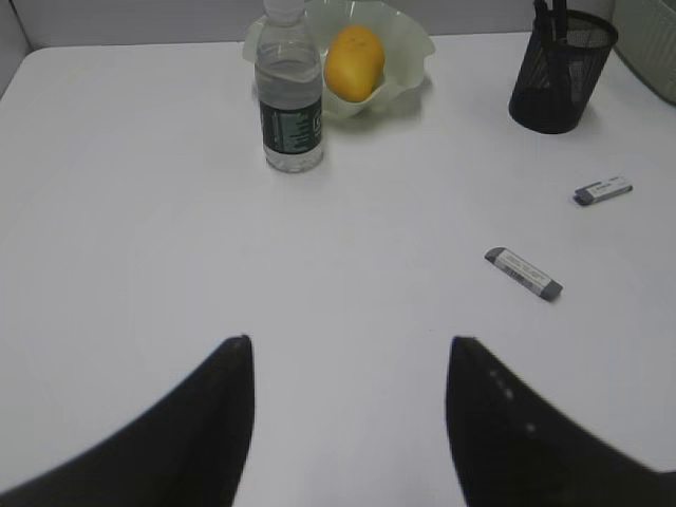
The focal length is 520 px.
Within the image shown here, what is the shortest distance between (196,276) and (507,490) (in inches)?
14.72

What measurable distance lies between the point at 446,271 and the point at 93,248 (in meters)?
0.299

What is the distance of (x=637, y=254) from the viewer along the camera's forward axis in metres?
0.454

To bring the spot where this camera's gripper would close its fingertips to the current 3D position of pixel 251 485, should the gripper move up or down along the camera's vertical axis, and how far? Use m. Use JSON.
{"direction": "down", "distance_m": 0.120}

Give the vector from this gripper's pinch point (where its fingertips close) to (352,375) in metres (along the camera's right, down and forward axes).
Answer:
(0.008, 0.067, 0.249)

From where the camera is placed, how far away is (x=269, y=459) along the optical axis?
0.329 metres

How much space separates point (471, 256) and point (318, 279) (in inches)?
5.27

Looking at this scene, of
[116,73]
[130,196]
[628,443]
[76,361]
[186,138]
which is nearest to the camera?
[628,443]

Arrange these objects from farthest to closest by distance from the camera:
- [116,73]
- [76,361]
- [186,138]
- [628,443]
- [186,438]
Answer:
[116,73] → [186,138] → [76,361] → [628,443] → [186,438]

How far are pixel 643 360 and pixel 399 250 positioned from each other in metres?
0.199

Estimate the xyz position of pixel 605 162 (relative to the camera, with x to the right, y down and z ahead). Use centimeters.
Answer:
(27.5, -7.6, 53.8)

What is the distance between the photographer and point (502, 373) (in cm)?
9.9

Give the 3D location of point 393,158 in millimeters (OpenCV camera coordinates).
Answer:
(57, -79, 535)

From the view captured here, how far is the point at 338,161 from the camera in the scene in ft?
1.742

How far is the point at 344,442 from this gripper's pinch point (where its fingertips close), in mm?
240

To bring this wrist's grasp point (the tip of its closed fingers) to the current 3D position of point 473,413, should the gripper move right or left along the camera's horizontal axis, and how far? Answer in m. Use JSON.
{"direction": "right", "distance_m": 0.023}

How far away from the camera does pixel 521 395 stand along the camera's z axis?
9.1 centimetres

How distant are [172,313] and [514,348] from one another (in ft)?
0.853

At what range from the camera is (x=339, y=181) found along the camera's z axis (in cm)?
51.0

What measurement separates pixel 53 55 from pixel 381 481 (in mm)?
638

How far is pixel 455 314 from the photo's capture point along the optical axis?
40.7 centimetres

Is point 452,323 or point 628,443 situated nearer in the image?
point 628,443

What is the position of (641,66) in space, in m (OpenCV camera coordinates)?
(0.366, -0.205, 0.633)

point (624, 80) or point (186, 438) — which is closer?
point (186, 438)

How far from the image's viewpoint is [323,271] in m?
0.433

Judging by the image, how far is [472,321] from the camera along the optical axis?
40.3cm

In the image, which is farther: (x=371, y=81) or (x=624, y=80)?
(x=624, y=80)
